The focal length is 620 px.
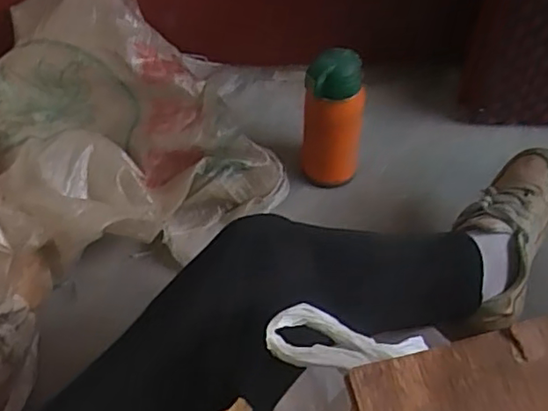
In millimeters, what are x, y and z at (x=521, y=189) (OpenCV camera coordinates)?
(299, -20, 742)

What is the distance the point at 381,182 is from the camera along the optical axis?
0.936 meters

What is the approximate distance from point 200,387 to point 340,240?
0.615 feet

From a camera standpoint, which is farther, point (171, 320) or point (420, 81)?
point (420, 81)

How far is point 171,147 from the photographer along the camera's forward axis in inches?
33.27

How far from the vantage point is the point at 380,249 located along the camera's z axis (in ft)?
1.862

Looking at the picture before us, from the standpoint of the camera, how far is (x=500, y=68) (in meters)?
0.890

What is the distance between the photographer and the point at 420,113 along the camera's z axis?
103.9cm

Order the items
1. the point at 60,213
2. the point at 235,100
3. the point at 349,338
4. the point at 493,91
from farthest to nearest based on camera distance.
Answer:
1. the point at 235,100
2. the point at 493,91
3. the point at 60,213
4. the point at 349,338

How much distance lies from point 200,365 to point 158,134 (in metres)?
0.500

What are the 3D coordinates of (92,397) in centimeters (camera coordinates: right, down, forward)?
(-12.1, 12.8, 41.8)

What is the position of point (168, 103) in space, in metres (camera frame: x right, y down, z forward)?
(-0.151, -0.146, 0.880)

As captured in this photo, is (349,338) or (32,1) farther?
(32,1)

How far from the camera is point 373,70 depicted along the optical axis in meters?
1.118

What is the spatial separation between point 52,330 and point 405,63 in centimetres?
74.4

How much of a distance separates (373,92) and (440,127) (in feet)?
0.454

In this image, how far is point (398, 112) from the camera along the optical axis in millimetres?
1043

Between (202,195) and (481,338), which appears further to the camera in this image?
(202,195)

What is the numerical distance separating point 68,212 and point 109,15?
33.9 cm

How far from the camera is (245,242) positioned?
462mm

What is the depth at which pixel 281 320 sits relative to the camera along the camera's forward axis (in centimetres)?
38.4

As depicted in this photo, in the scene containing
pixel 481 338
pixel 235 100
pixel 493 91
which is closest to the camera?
pixel 481 338

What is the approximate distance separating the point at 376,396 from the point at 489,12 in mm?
787
